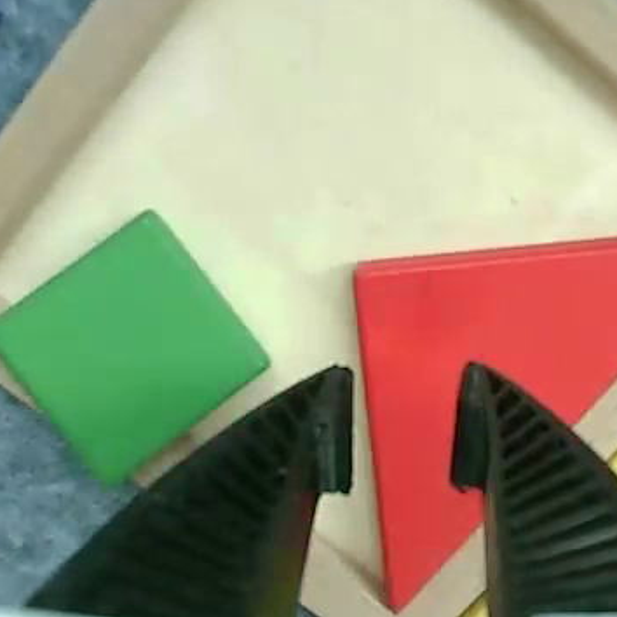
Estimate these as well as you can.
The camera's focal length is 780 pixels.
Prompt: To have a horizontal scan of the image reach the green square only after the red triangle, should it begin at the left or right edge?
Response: right

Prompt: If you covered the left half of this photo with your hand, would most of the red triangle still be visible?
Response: yes

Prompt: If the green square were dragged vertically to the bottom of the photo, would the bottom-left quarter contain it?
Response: yes

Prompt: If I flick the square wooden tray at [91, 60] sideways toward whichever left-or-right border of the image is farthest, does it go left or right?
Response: right

